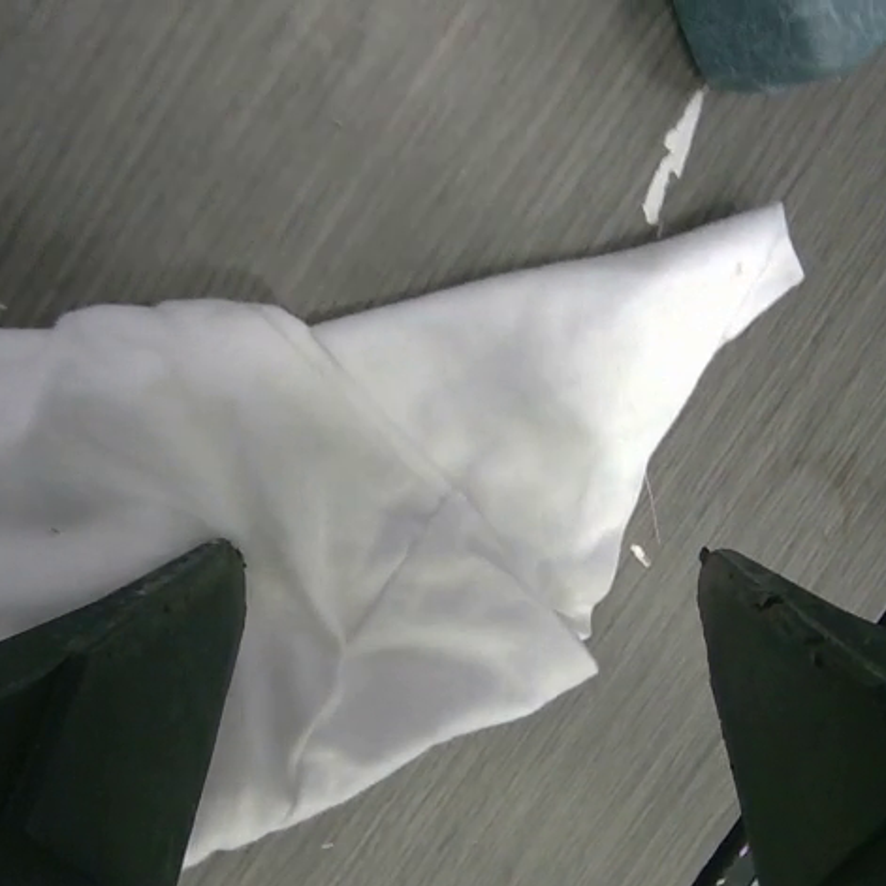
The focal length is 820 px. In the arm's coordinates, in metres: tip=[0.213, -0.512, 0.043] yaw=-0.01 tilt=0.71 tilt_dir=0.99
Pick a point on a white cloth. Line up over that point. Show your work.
White cloth: pixel (305, 508)
Where the gripper would land: (438, 527)
Gap right in the picture ≈ -0.026 m
Gap up in the picture ≈ 0.009 m
Picture right, in the arm's axes = (cos(yaw), sin(yaw)) = (cos(-0.01), sin(-0.01)) = (1.000, -0.010)
Picture up, in the arm's axes = (-sin(yaw), cos(yaw)) = (0.010, 1.000)
Move = gap right * picture right + gap up * picture up = -0.026 * (1.000, -0.010) + 0.009 * (0.010, 1.000) = (-0.026, 0.009) m
Goal = tip + move = (0.213, -0.512) + (-0.026, 0.009) = (0.187, -0.503) m
Distance to move = sqrt((-0.026)^2 + 0.009^2) = 0.028 m
Lined up already (within 0.02 m)? 0.028 >= 0.02, so no
